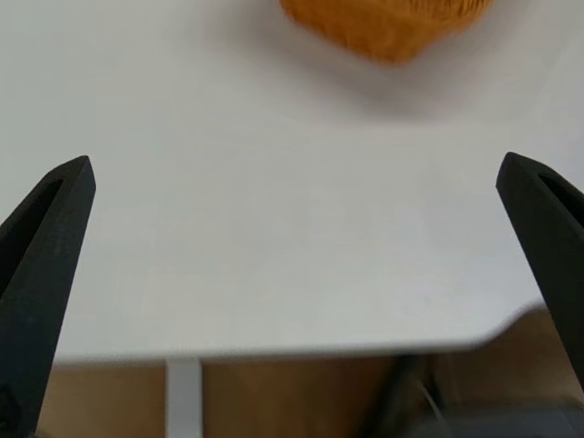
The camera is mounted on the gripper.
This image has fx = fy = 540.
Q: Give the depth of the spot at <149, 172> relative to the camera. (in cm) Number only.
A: 39.2
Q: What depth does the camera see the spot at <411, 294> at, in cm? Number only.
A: 36.4
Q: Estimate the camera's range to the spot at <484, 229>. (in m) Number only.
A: 0.390
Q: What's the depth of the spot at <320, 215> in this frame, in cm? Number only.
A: 38.6
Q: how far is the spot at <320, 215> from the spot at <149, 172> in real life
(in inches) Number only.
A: 5.1
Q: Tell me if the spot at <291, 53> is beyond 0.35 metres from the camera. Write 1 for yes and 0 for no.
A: 1
